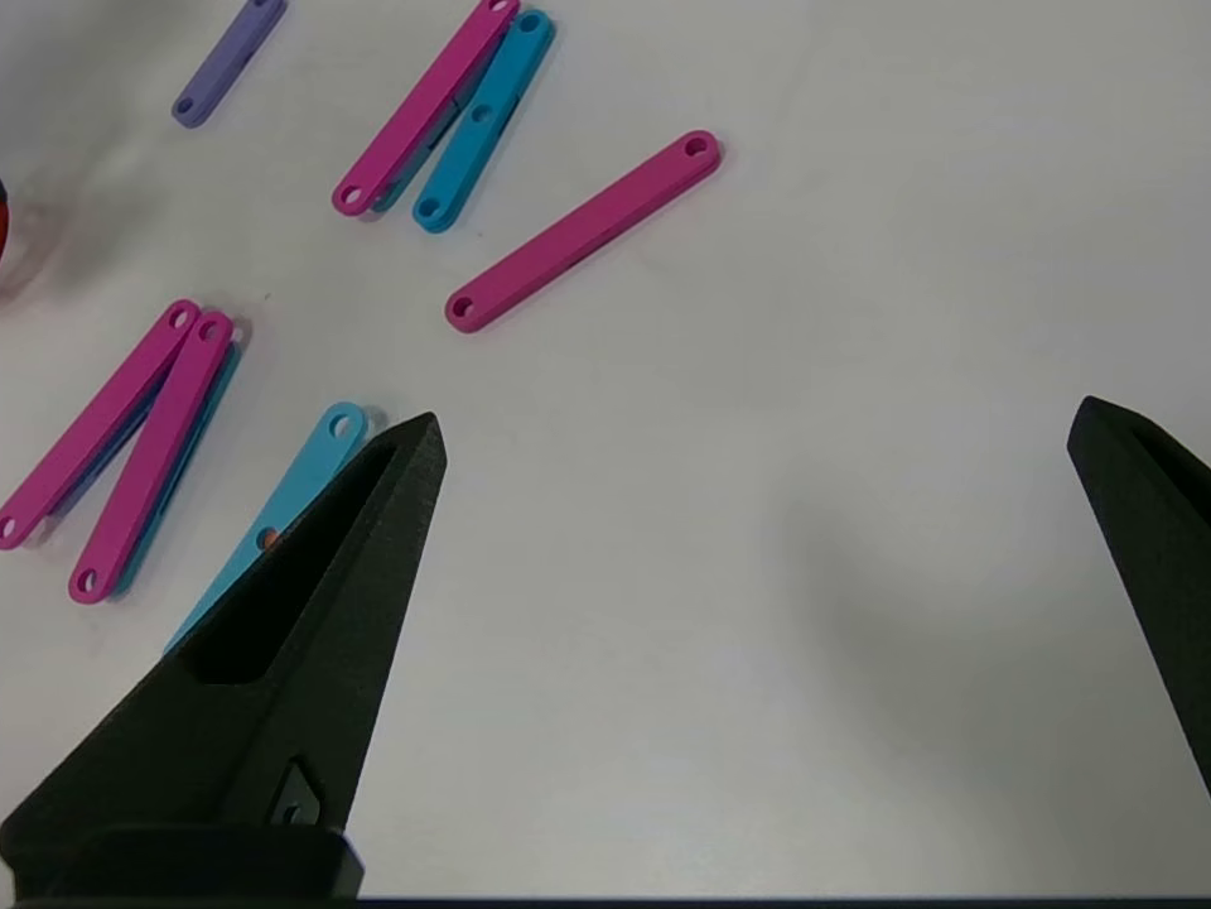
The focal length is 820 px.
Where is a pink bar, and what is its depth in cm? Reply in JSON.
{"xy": [685, 162], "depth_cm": 32.1}
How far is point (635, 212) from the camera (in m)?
0.322
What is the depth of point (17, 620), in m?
0.340
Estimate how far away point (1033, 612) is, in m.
0.243
